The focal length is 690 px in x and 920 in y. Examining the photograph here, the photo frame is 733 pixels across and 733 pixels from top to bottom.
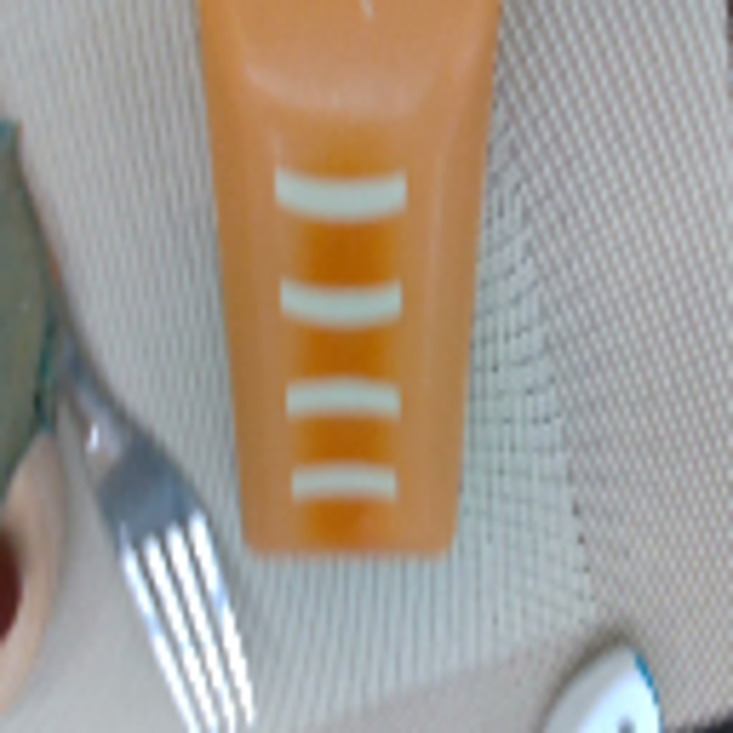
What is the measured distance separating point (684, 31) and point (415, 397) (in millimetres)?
76

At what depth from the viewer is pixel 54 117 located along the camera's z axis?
14.6 centimetres

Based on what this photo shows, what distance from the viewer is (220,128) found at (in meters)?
0.124

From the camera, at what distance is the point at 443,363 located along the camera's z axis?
137mm

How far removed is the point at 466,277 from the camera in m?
0.134

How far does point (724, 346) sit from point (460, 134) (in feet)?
0.275

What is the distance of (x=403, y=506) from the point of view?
0.148 metres

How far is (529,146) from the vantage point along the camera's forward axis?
14.7cm

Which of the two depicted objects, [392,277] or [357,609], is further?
[357,609]

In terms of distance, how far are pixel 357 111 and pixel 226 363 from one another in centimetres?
6.8

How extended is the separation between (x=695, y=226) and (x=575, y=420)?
0.043m

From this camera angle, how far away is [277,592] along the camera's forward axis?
0.191 metres

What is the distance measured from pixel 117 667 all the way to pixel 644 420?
0.151m

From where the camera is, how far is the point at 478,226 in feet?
0.438

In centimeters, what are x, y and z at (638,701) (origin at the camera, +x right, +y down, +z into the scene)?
(7.5, 6.8, 19.4)

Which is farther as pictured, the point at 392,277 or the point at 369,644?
the point at 369,644

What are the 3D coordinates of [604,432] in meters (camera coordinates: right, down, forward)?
(0.059, 0.011, 0.172)

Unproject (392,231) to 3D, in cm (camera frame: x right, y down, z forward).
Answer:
(0.5, -1.9, 12.3)

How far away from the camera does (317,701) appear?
20.5 cm

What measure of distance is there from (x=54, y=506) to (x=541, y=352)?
0.402ft
